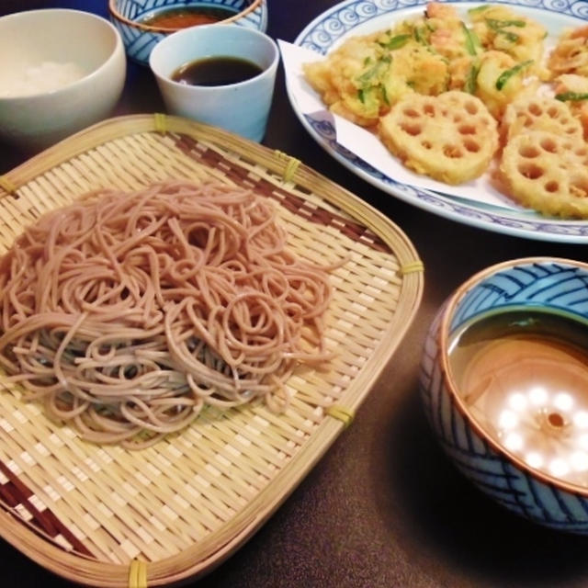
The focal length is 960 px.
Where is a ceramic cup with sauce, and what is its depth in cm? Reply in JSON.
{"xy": [216, 93], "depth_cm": 56.6}
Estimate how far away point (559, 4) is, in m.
0.701
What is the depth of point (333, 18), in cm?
67.5
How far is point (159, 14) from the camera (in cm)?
67.7
